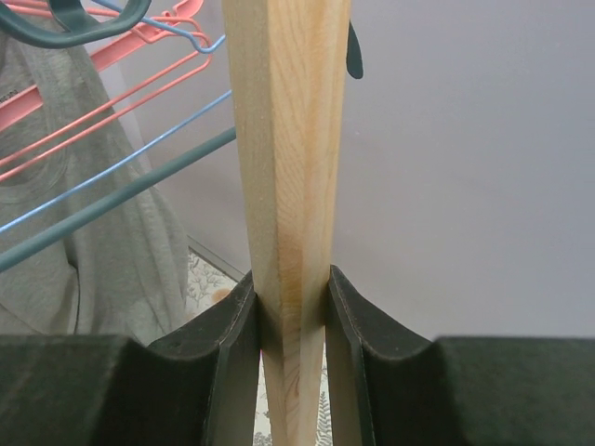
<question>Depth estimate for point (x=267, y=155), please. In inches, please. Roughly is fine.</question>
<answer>3 in</answer>
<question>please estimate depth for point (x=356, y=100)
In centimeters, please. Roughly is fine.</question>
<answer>37 cm</answer>
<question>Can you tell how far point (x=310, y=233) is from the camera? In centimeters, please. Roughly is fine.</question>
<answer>10 cm</answer>
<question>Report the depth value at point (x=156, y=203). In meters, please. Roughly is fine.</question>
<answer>0.43 m</answer>
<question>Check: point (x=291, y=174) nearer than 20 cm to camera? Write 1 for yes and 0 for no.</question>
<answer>1</answer>
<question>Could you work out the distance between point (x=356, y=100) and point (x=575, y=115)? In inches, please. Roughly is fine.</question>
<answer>7 in</answer>
